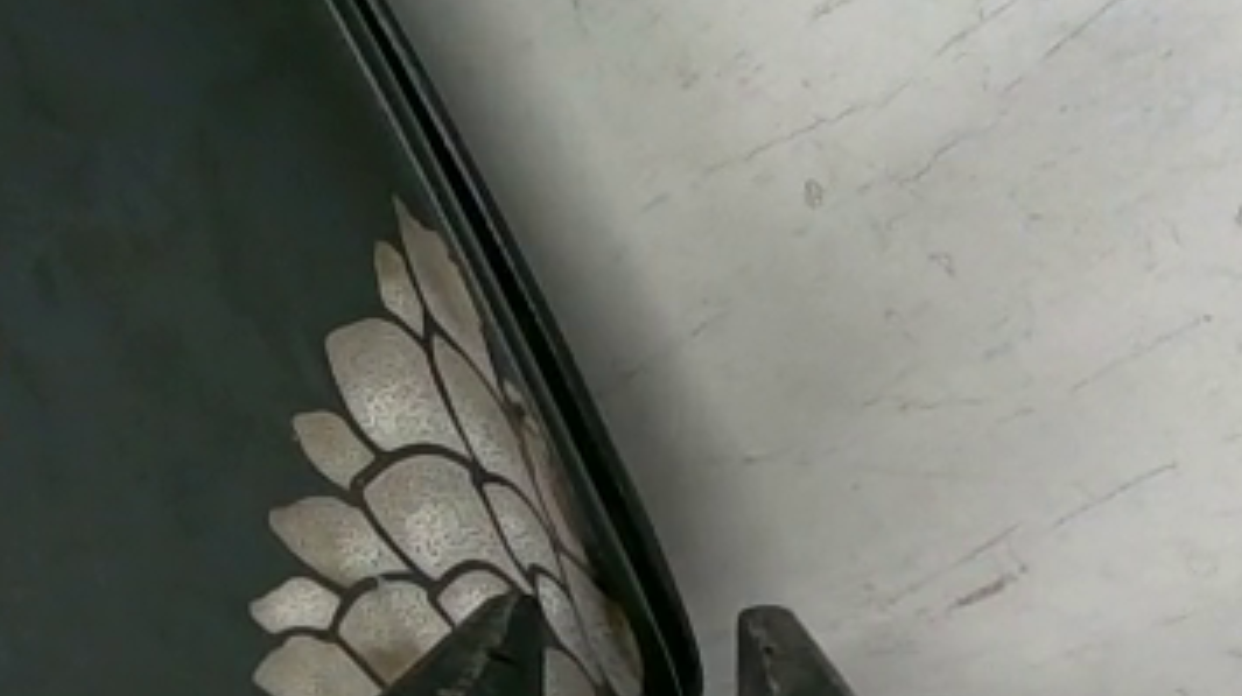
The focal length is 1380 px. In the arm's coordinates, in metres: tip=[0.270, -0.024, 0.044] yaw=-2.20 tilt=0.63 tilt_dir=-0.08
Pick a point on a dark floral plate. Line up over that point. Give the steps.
Dark floral plate: pixel (85, 382)
Where the gripper would land: (639, 631)
Offset right in the picture ≈ -0.076 m
Offset up in the picture ≈ 0.020 m
Picture right, in the arm's axes = (cos(yaw), sin(yaw)) = (cos(-2.20), sin(-2.20)) = (-0.589, -0.808)
Picture up, in the arm's axes = (-sin(yaw), cos(yaw)) = (0.808, -0.589)
Move = offset right × picture right + offset up × picture up = -0.076 × (-0.589, -0.808) + 0.020 × (0.808, -0.589) = (0.061, 0.050) m
New position = tip + move = (0.270, -0.024) + (0.061, 0.050) = (0.331, 0.026) m
Distance to move = √(0.061² + 0.050²) = 0.079 m
Already lined up (within 0.02 m)? 0.079 ≥ 0.02, so no
